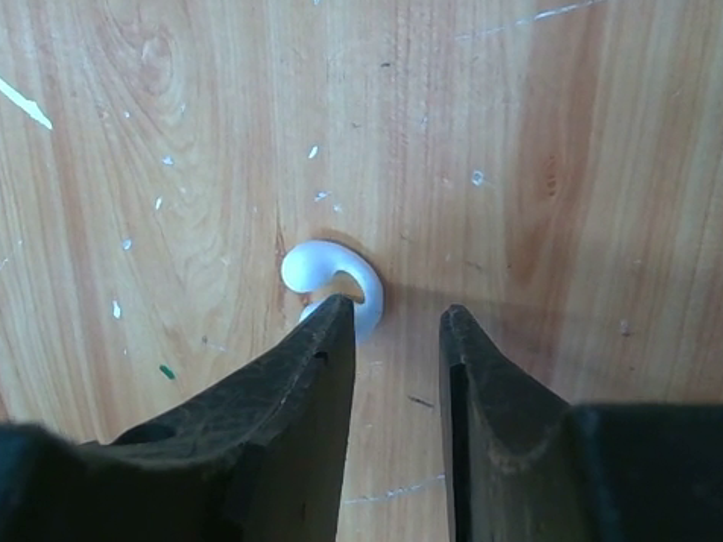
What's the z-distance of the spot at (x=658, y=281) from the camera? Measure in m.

Approximately 0.129 meters.

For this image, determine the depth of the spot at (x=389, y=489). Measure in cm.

Approximately 19.3 centimeters.

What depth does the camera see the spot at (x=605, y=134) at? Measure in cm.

Approximately 12.2 centimeters.

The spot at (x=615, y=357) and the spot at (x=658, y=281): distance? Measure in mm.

Approximately 21 millimeters.

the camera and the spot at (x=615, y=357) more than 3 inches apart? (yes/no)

Yes.

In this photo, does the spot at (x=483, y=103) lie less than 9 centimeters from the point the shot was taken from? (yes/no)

No.

